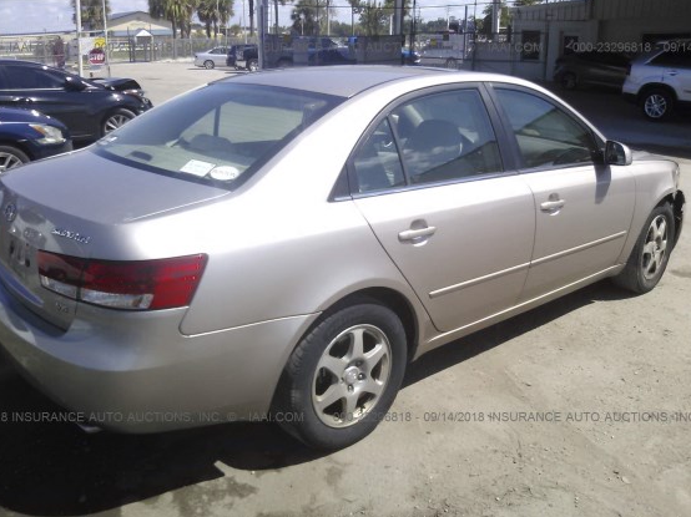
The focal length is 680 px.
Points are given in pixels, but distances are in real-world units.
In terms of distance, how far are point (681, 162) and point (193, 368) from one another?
1047 centimetres

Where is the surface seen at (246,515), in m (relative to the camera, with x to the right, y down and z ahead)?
(-0.39, 1.01, 2.64)

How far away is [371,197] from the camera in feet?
9.78

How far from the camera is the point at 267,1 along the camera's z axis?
25223 mm

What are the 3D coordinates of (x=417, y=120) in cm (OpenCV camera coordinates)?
(35, -68, 334)

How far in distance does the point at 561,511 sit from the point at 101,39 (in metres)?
24.4

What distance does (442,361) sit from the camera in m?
3.99

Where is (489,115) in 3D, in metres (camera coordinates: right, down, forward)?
(0.77, -0.77, 3.67)

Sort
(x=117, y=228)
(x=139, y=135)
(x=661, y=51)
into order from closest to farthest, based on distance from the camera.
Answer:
(x=117, y=228), (x=139, y=135), (x=661, y=51)

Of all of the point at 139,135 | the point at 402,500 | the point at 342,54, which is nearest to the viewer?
the point at 402,500

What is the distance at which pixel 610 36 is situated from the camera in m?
25.6

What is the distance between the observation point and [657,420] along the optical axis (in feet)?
11.3

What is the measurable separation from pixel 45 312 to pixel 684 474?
2.80 meters

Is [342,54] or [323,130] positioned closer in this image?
[323,130]

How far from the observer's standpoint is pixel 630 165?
14.6 feet

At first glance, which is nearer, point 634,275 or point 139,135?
point 139,135

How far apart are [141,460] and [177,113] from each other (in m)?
1.77

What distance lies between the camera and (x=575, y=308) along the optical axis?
15.8 ft

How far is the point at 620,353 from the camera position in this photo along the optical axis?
13.7 feet

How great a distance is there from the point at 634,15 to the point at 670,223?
22.4m

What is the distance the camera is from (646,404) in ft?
11.8

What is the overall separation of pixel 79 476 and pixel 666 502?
2.46 m

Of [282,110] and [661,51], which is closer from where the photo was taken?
[282,110]
